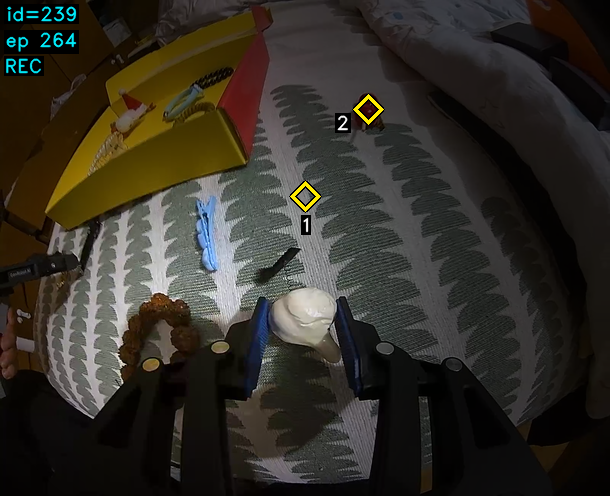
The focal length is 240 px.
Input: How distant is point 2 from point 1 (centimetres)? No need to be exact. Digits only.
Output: 9
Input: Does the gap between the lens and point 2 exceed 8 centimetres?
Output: Yes
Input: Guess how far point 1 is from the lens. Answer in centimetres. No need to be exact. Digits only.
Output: 17
